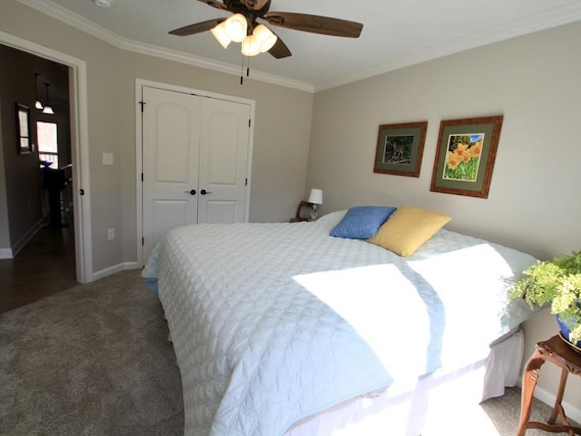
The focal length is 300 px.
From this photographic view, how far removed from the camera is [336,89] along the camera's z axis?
3.72 m

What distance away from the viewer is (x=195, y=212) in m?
3.72

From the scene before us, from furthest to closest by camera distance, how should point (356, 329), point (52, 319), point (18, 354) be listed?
1. point (52, 319)
2. point (18, 354)
3. point (356, 329)

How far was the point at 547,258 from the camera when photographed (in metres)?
1.96

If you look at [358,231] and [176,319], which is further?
[358,231]

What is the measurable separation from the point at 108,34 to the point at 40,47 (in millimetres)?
659

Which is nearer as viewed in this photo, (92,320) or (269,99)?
(92,320)

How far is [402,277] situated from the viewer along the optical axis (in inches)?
63.5

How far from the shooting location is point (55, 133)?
7540 mm

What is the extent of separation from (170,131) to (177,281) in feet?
7.55

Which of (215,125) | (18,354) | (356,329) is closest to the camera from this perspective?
(356,329)

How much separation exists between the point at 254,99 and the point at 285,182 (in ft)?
3.72

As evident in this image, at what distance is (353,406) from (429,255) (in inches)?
46.6

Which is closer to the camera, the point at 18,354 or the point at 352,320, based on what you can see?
the point at 352,320

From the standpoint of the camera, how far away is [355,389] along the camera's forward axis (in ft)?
3.55

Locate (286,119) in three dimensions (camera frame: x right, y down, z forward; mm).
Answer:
(-55, -1305, 4031)

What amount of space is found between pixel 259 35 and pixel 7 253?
3848 millimetres

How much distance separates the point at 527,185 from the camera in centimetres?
206

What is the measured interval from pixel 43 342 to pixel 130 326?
532 millimetres

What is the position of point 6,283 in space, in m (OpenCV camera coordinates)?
(-2.74, 0.63, 2.90)

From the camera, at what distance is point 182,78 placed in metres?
3.35

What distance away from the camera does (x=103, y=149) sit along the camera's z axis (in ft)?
9.77

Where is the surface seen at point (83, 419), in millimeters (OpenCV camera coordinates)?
(-1046, 1015, 1519)
